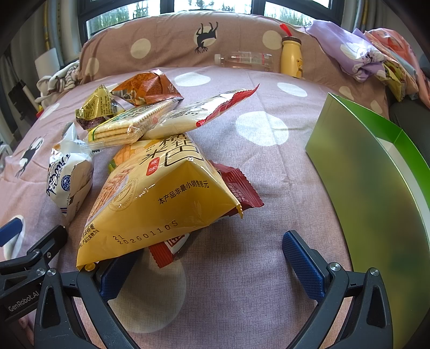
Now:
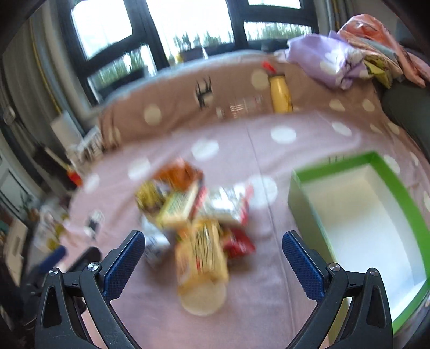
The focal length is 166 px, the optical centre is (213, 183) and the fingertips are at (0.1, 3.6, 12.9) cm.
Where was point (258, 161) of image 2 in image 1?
[262, 100]
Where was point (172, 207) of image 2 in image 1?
[121, 116]
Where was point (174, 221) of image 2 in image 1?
[115, 128]
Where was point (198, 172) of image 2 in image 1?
[176, 92]
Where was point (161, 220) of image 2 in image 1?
[96, 130]
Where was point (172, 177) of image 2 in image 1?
[138, 87]
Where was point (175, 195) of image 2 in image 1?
[134, 109]
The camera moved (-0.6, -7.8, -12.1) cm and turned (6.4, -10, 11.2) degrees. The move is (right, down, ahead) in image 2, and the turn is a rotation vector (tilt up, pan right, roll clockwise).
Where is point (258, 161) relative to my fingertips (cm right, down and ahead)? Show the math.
In image 1: (262, 100)
Lens distortion: too large to triangulate
Estimated depth ≈ 36.2 cm
Right of the camera ≈ 10.2 cm
Down from the camera ≈ -5.1 cm
From the fingertips = (right, down, depth) - fingertips = (10.2, -5.1, 36.2) - (0.1, 3.6, 12.9) = (10.1, -8.7, 23.3) cm
Is that point where the fingertips would close? no
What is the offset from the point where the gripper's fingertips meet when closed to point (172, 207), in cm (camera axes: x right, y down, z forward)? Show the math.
In image 1: (121, 116)
Lens distortion: too large to triangulate
Estimated depth ≈ 28.7 cm
Right of the camera ≈ -7.4 cm
Down from the camera ≈ 4.2 cm
From the fingertips = (right, down, depth) - fingertips = (-7.4, 4.2, 28.7) - (0.1, 3.6, 12.9) = (-7.5, 0.6, 15.8) cm
Is that point where the fingertips would close? no
